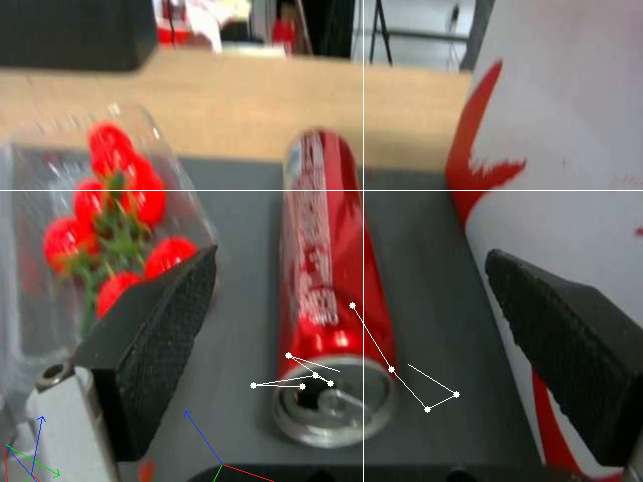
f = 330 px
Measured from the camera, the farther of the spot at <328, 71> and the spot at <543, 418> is the spot at <328, 71>.
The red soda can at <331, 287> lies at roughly 143 millimeters from the camera.
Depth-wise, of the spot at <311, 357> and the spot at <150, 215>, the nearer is the spot at <311, 357>.
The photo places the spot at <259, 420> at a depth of 164 millimeters.
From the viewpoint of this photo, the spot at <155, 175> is 234 millimeters away.
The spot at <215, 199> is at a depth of 264 millimeters.
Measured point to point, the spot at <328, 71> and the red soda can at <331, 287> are 366 millimeters apart.
